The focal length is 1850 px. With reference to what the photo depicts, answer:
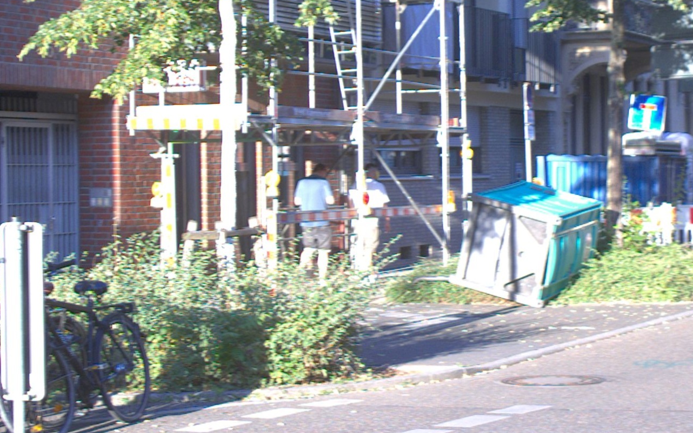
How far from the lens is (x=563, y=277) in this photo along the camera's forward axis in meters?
22.1

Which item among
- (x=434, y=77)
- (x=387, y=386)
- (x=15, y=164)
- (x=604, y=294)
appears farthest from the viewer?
(x=434, y=77)

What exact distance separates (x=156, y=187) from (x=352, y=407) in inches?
459

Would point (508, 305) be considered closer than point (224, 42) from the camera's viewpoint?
No

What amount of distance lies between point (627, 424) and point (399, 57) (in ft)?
62.6

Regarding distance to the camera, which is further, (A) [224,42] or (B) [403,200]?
(B) [403,200]

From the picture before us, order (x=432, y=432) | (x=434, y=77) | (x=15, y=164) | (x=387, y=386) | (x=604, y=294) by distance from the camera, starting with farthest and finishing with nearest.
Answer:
(x=434, y=77)
(x=15, y=164)
(x=604, y=294)
(x=387, y=386)
(x=432, y=432)

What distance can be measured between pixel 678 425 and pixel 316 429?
225 cm

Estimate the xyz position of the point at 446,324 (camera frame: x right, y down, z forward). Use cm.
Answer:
(109, 116, 2014)

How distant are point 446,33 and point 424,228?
3404mm

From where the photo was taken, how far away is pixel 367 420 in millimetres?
12055

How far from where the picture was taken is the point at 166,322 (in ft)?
44.0

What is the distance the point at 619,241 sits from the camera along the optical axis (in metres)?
24.6

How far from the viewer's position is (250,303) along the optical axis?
45.6 feet

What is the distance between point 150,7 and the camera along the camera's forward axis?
47.2 feet

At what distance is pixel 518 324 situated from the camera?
65.7ft

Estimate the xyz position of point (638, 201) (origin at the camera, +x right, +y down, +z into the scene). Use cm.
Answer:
(459, -23, 2914)

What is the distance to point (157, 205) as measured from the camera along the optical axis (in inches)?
945

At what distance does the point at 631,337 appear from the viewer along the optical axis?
18.2 meters

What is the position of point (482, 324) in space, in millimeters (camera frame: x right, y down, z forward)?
(1473, 1156, 20087)

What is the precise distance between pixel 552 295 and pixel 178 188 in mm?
4862

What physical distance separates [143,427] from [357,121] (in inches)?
533

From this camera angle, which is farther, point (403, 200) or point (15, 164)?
point (403, 200)
